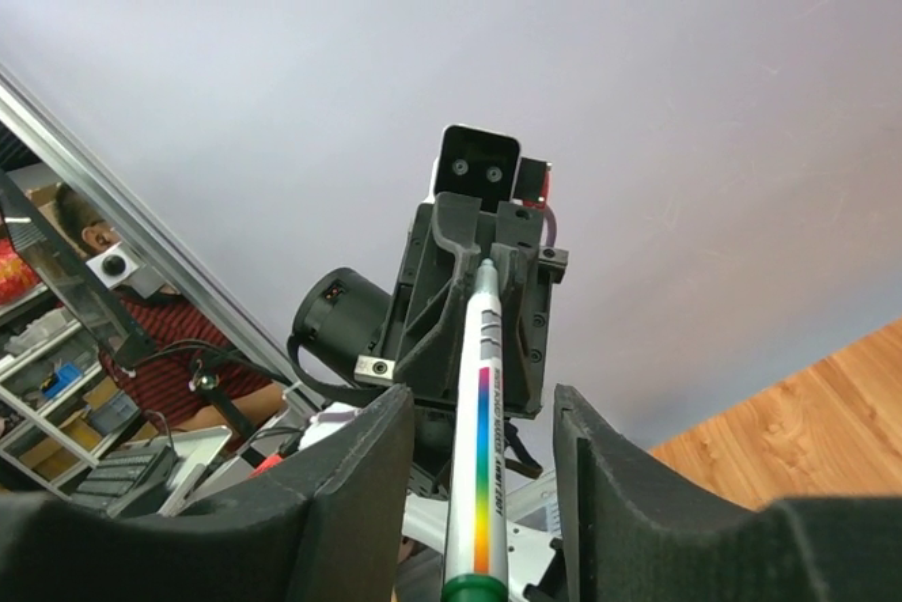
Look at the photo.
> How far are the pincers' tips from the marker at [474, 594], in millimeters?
Something like 64 mm.
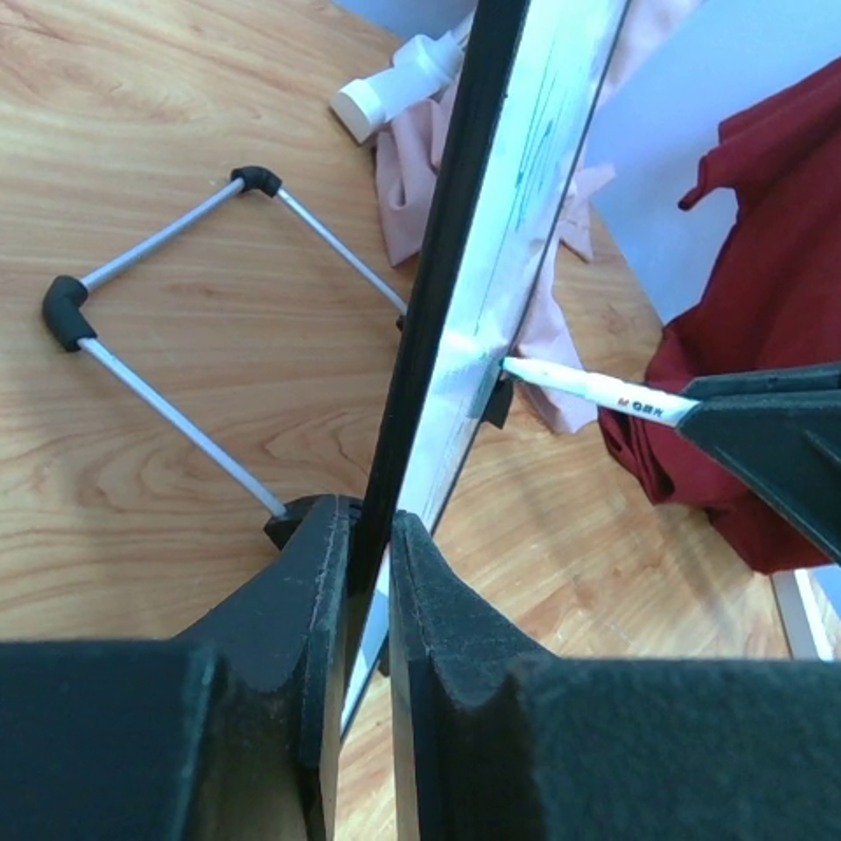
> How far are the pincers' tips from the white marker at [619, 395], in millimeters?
Something like 136 mm.
